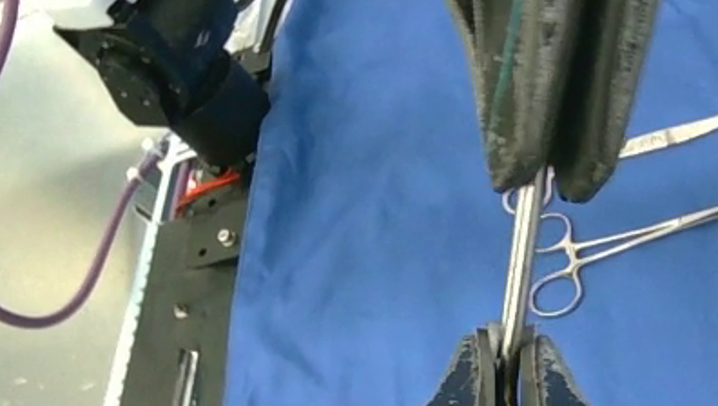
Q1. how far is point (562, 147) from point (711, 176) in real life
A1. 29.1 cm

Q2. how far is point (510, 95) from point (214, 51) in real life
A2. 40.5 cm

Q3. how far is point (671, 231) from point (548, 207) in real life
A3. 7.2 cm

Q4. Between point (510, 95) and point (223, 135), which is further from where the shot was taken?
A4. point (223, 135)

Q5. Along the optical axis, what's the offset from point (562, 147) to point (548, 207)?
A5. 29.5 cm

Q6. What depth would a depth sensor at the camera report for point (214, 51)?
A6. 50.5 cm

